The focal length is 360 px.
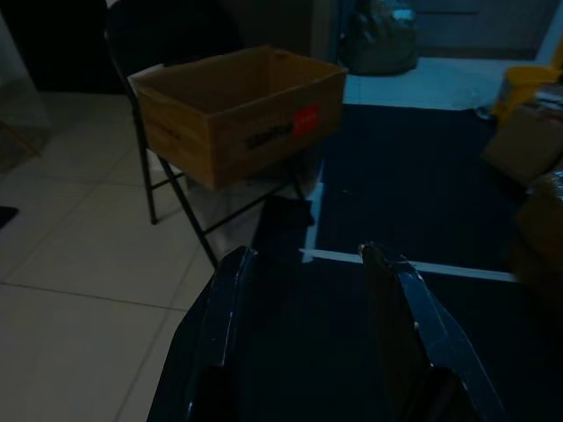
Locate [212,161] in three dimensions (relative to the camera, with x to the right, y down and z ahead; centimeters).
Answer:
(-13.8, -9.9, 73.6)

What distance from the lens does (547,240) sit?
3.005 feet

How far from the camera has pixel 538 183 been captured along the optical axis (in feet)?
3.062

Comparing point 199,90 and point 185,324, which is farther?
point 199,90

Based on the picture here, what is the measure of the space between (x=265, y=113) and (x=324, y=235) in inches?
22.23

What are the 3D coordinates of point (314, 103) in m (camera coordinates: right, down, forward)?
(0.080, -0.257, 0.868)

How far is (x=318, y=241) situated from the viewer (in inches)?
47.06

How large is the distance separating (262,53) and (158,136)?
42.4cm

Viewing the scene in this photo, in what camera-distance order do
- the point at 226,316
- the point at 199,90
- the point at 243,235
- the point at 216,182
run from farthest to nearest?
the point at 243,235
the point at 199,90
the point at 216,182
the point at 226,316

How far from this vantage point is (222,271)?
0.087 meters

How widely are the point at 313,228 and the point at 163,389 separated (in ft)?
3.896

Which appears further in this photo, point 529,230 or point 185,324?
point 529,230

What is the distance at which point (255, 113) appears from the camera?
744mm

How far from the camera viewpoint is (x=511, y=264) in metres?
1.078

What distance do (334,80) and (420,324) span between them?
88.7 cm

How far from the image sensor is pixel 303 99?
0.833 metres

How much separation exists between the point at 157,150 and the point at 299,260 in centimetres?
52.8

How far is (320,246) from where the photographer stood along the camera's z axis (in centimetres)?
117.2

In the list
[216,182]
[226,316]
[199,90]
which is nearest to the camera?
[226,316]

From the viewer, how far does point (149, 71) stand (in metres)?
0.964

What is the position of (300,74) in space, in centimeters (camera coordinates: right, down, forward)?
(5.4, -38.3, 102.3)

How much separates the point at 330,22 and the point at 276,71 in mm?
226
